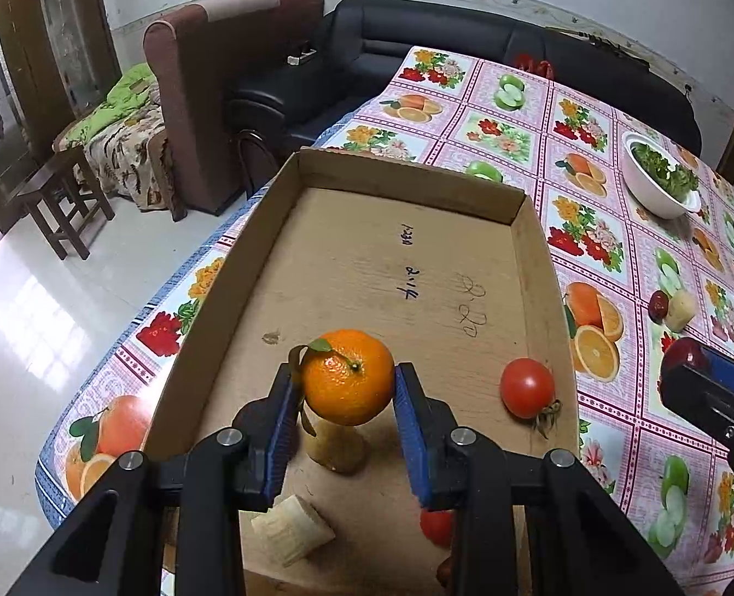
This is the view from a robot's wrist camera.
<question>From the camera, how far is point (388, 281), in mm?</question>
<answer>Maybe 234 mm.</answer>
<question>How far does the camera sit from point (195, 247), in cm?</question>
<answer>131.6 cm or so.</answer>
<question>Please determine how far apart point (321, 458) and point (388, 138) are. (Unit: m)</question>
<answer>Somewhere around 0.339 m.</answer>
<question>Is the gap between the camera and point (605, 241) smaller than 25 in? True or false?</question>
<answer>true</answer>
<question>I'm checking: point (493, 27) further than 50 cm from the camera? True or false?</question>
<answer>true</answer>
